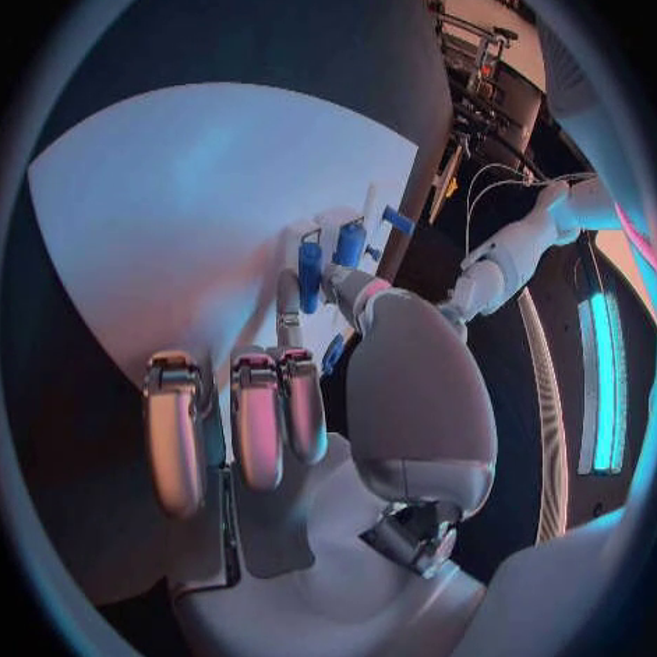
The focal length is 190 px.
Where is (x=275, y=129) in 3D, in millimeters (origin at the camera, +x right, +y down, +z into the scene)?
(-26, -80, 71)

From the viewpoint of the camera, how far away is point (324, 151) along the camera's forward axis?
0.104m

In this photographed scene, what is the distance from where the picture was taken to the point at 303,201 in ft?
0.373

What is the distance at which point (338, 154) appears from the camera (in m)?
0.115

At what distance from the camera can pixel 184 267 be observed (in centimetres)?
6.9

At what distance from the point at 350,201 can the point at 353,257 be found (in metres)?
0.051

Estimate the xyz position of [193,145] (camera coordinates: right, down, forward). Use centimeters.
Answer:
(-5.1, -5.6, 4.7)

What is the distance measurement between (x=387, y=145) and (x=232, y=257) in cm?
18.7

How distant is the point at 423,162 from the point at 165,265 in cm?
45.8

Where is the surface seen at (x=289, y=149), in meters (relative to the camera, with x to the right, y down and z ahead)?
(-0.021, -0.079, 0.084)

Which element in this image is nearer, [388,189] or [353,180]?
[353,180]

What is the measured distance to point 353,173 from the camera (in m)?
0.142

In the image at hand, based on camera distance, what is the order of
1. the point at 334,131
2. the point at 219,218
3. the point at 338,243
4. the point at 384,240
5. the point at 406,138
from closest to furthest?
the point at 219,218 < the point at 334,131 < the point at 338,243 < the point at 406,138 < the point at 384,240

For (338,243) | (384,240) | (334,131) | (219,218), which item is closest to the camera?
(219,218)

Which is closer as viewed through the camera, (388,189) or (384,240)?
(388,189)

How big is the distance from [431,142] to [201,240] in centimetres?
47.8

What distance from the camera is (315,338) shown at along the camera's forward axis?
0.863ft

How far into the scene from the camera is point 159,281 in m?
0.060

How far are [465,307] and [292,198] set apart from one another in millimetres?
358

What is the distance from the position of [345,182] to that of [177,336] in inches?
5.96

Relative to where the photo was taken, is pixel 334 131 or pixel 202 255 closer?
pixel 202 255

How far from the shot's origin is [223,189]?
0.068 metres

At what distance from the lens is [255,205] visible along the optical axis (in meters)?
0.087
